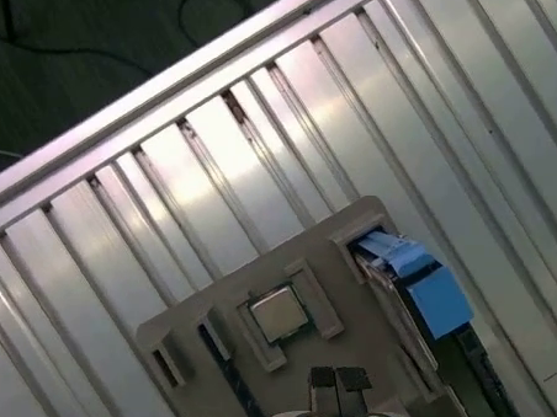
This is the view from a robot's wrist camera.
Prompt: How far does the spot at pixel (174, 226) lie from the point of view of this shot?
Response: around 373 millimetres

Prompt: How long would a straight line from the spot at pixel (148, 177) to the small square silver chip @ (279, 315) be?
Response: around 143 millimetres

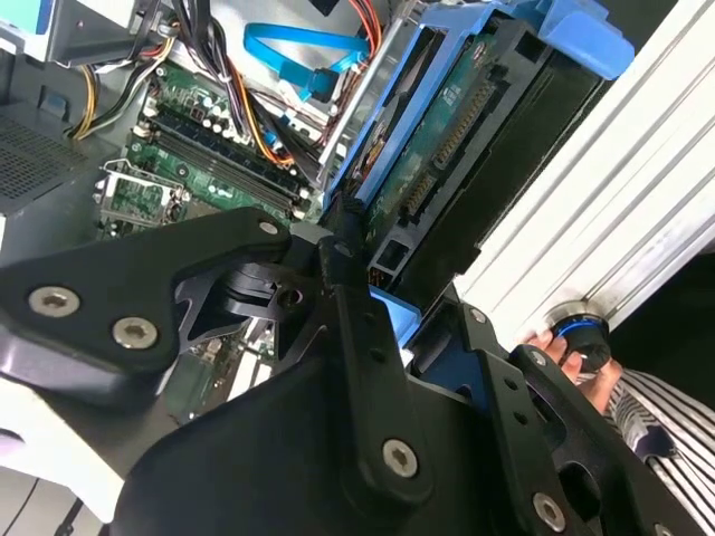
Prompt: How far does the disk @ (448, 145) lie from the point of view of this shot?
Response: around 115 millimetres

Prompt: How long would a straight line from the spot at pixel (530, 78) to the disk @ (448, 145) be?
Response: around 24 millimetres

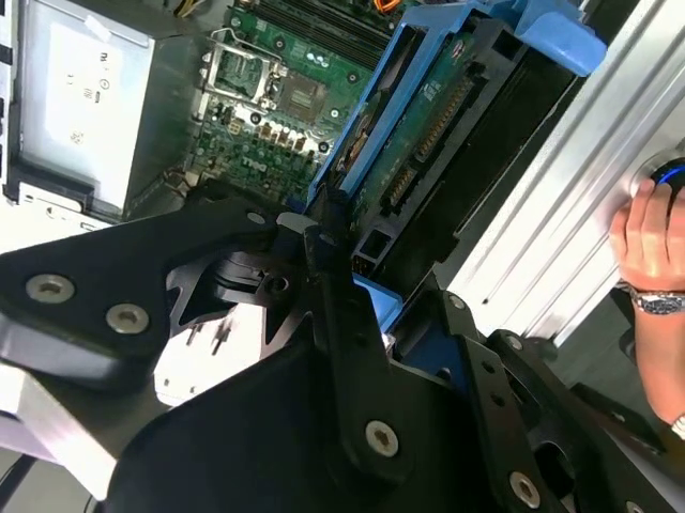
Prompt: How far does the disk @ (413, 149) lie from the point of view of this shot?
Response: around 121 millimetres

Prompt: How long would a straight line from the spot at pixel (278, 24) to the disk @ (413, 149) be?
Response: around 327 millimetres

